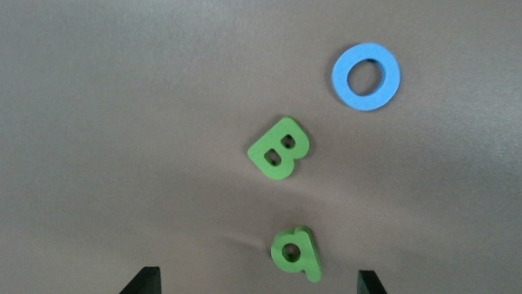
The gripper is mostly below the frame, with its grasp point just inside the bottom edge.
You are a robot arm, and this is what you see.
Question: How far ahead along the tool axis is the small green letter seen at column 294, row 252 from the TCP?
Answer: 3.4 cm

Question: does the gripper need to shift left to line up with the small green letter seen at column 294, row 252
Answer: No

